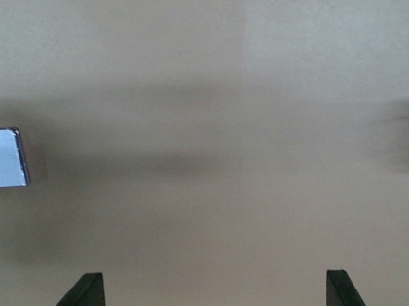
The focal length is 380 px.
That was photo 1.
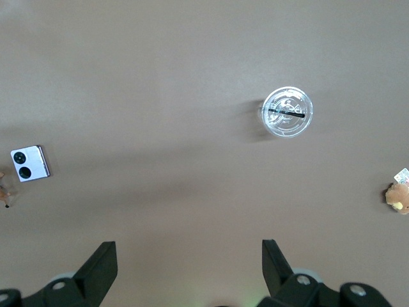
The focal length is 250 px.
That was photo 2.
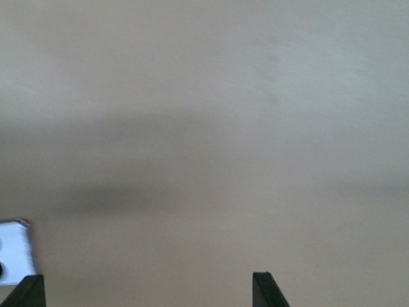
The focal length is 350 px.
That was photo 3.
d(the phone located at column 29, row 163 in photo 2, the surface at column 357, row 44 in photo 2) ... 859 mm
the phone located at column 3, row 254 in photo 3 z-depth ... 447 mm
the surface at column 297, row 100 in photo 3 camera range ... 425 mm
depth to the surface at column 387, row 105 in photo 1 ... 479 mm
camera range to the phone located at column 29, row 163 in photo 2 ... 627 mm
